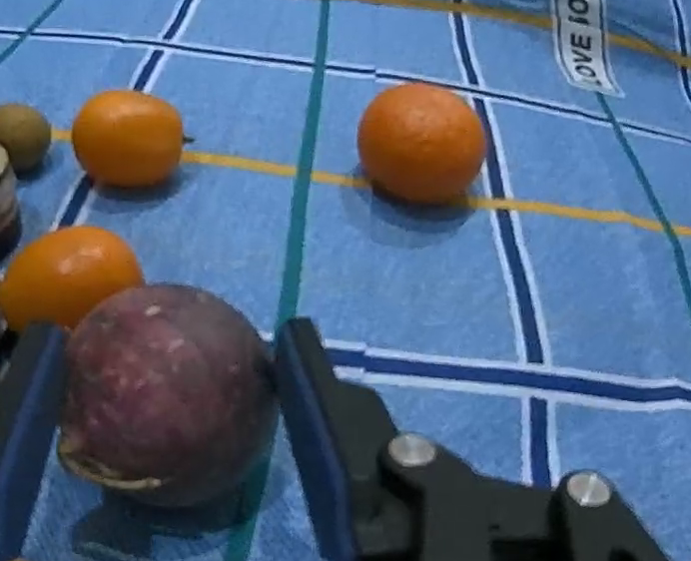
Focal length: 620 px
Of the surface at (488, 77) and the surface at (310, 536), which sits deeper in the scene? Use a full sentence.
Between the surface at (488, 77) and the surface at (310, 536), the more distant from the lens is the surface at (488, 77).

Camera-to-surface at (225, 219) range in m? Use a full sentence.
Measured from the camera, the surface at (225, 219) is 0.201 meters away.

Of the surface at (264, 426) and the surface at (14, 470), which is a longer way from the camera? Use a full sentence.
Depth comparison of the surface at (264, 426) and the surface at (14, 470): the farther is the surface at (264, 426).

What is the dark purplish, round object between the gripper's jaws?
It looks like a passion fruit.

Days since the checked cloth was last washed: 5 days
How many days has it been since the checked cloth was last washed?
It has been 5 days since the checked cloth was last washed.

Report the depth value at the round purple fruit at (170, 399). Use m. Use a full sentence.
The depth at the round purple fruit at (170, 399) is 0.106 meters.

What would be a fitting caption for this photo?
A robot gripper reaches around a round fruit on a blue checked cloth, with orange fruits nearby.

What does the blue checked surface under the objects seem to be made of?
Woven cloth

